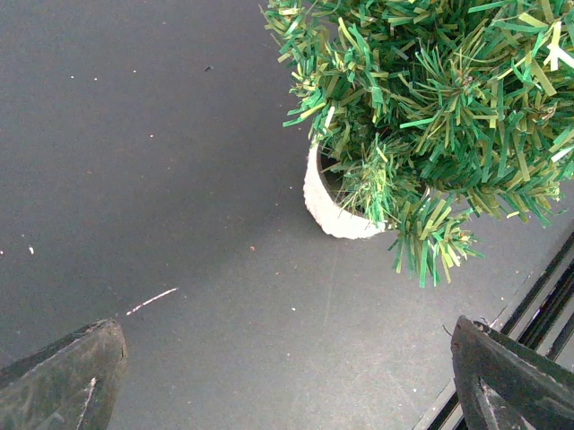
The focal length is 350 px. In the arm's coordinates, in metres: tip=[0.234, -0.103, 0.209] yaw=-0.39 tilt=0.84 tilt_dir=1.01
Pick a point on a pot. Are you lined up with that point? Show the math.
Pot: at (343, 224)
Spot straight below the gripper: (243, 350)
Gap right in the picture ≈ 0.074 m
Gap up in the picture ≈ 0.096 m
Picture right, in the arm's axes = (cos(yaw), sin(yaw)) = (cos(-0.39), sin(-0.39)) = (0.925, -0.380)
Picture up, in the arm's axes = (-sin(yaw), cos(yaw)) = (0.380, 0.925)
Move = gap right × picture right + gap up × picture up = 0.074 × (0.925, -0.380) + 0.096 × (0.380, 0.925) = (0.105, 0.061) m
Goal = tip + move = (0.234, -0.103) + (0.105, 0.061) = (0.339, -0.042) m
Length of the move = √(0.105² + 0.061²) = 0.121 m
Lined up (within 0.02 m)? 0.121 ≥ 0.02, so no
